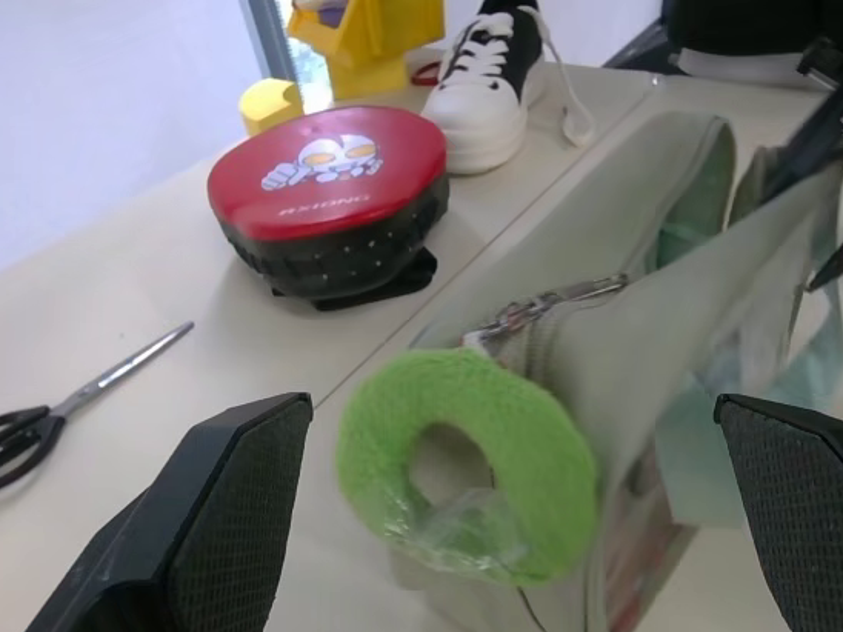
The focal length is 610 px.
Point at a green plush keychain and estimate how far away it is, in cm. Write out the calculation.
Position in the image: (528, 538)
Edges: (351, 401), (592, 537)
Apparent size = sqrt((592 - 351)**2 + (537 - 401)**2) = 277 px
Physical size ~ 7.1 cm
Depth = focal length * physical size / apparent size = 610 * 7.1 / 277 = 15.6 cm
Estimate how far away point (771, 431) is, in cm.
8.7
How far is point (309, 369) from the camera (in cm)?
40.7
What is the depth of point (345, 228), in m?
0.390
